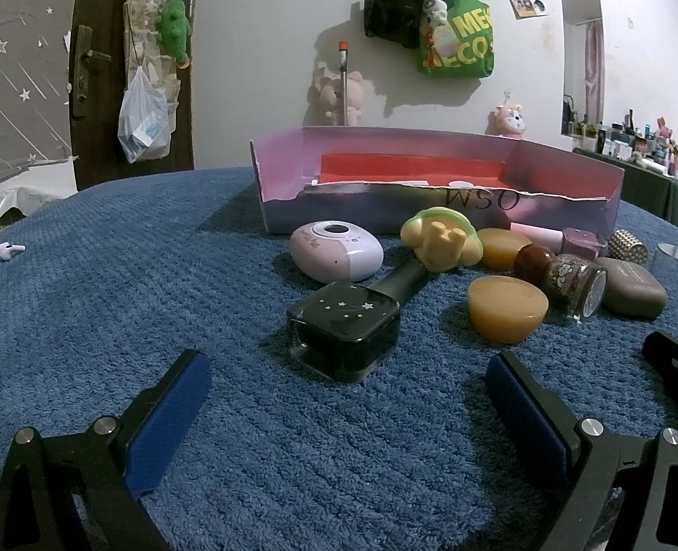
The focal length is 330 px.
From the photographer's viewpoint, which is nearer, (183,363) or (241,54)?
(183,363)

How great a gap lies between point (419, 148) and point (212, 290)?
0.34 meters

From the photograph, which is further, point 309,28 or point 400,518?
point 309,28

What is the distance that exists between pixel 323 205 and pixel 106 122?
90.8cm

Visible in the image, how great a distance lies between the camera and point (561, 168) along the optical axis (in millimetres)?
305

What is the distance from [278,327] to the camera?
14.0 centimetres

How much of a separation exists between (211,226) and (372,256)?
5.92 inches

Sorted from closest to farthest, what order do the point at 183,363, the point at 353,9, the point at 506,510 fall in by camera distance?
the point at 506,510, the point at 183,363, the point at 353,9

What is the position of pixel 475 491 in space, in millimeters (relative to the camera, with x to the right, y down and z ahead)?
(36, 59, 71)

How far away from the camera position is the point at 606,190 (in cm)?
23.1

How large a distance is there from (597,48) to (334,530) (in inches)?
204.22

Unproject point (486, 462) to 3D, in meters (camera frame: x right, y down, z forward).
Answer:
(0.042, 0.055, 0.079)

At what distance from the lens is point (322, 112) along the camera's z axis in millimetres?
1266

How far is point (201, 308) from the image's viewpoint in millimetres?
151

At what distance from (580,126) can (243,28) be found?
5.428 ft

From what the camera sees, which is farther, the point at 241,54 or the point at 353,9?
the point at 241,54

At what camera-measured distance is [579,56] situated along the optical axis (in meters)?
2.96

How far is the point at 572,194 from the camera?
28.9cm

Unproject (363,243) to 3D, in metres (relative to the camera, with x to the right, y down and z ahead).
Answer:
(0.012, -0.016, 0.171)

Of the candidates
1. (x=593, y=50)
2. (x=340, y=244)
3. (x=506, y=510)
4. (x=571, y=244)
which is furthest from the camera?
(x=593, y=50)

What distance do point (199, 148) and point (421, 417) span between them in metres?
1.54

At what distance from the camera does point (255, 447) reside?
87 mm

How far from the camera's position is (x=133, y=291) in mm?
163
